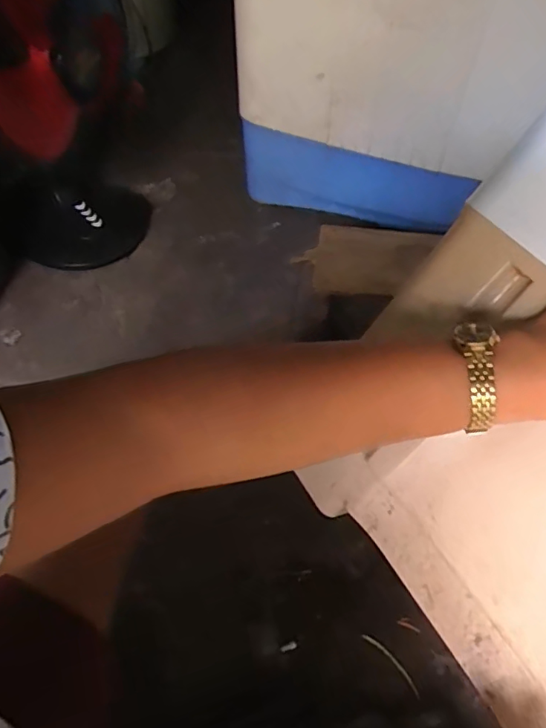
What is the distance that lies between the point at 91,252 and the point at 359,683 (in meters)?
0.956

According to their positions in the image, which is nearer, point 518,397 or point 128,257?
point 518,397

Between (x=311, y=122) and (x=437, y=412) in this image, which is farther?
(x=311, y=122)

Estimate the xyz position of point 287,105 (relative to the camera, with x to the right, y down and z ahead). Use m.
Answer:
(0.032, -0.546, 1.049)

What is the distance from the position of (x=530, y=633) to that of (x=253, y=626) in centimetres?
53.8

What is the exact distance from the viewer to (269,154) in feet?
3.765

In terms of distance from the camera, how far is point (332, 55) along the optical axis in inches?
37.80

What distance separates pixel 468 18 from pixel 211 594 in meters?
1.024

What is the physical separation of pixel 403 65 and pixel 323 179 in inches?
11.58

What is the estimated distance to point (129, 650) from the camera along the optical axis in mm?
747

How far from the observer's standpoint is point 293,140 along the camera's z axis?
1089mm

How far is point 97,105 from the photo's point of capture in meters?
0.955

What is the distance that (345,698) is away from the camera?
70.9 centimetres

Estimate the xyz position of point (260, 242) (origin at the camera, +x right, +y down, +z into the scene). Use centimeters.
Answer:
(-3.0, -31.0, 130.2)

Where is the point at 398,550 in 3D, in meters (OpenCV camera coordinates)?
(0.094, 0.137, 0.395)

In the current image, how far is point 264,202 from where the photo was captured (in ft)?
4.107

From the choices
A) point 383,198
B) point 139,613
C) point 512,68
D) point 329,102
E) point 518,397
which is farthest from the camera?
point 383,198

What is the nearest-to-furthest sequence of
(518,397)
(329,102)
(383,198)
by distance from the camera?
(518,397) → (329,102) → (383,198)

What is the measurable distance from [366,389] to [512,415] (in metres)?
0.083

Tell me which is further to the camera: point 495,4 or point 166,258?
point 166,258

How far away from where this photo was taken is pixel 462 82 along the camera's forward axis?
89.4cm

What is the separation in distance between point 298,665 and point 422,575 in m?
0.442

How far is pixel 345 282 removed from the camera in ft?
3.261
